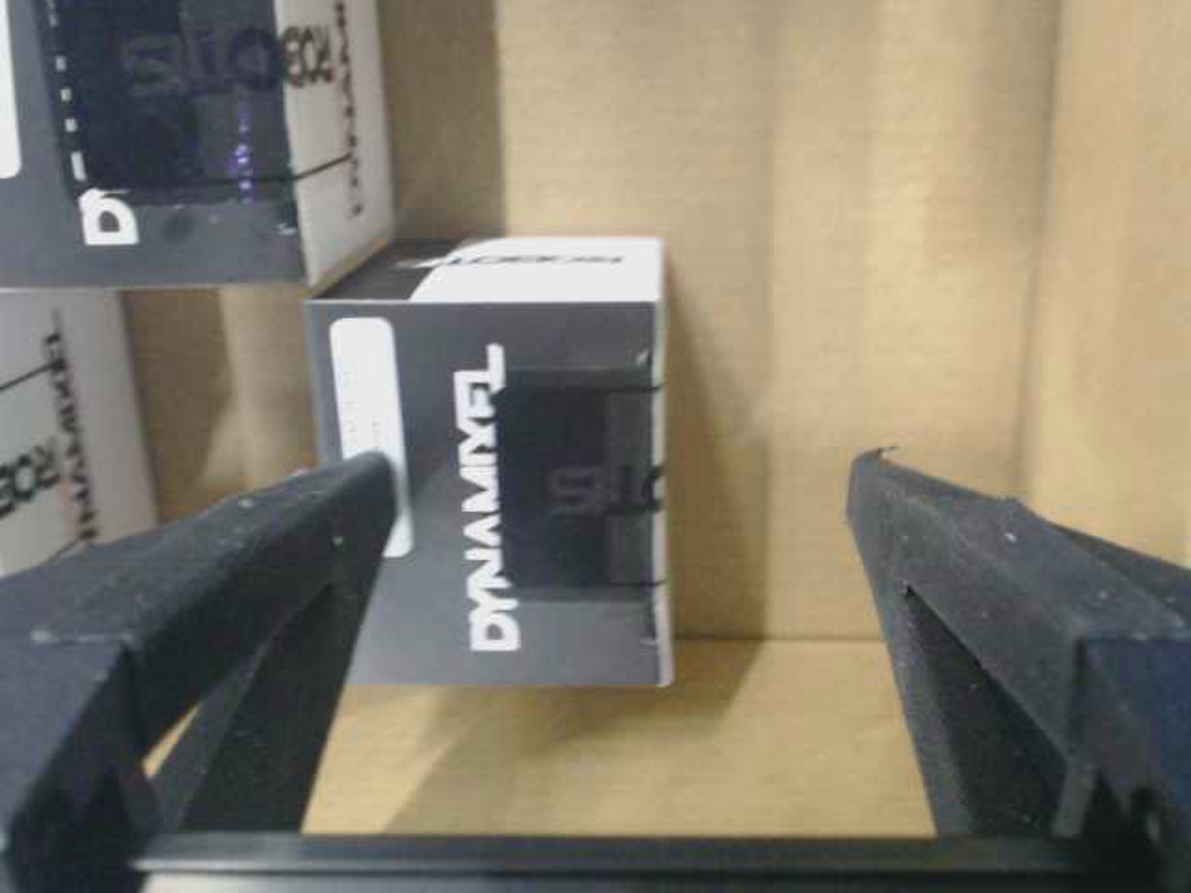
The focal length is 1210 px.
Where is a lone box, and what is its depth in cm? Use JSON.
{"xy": [501, 467], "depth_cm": 16.3}
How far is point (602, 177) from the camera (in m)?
0.200
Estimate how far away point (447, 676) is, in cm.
17.5
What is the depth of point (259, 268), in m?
0.153
